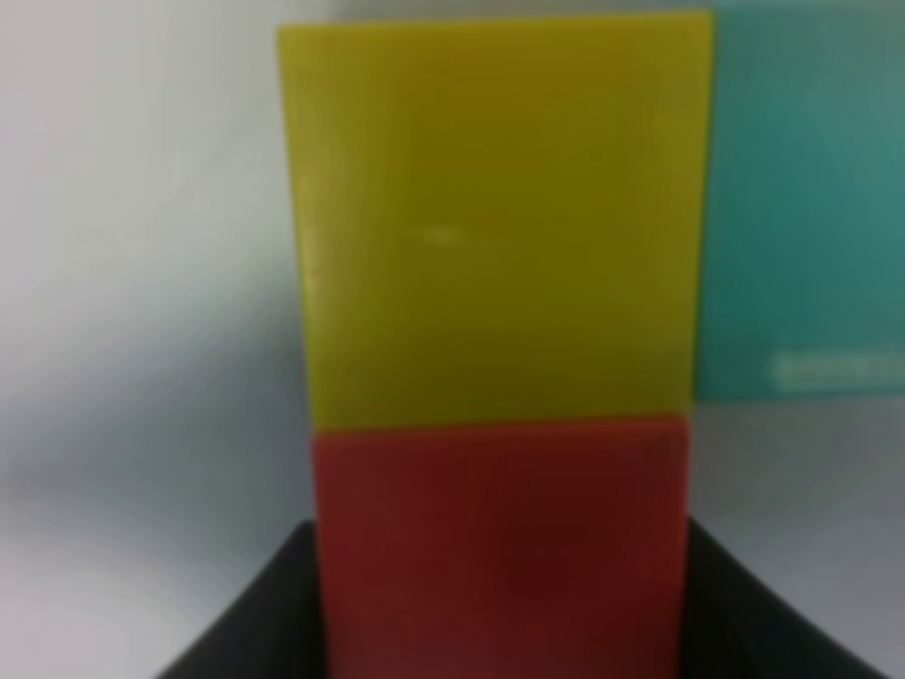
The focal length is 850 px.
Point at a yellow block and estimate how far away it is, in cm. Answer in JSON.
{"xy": [495, 228], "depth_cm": 8.8}
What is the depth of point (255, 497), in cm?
12.7
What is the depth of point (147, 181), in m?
0.12
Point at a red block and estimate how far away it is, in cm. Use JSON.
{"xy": [495, 553], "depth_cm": 9.7}
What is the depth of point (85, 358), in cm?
12.1
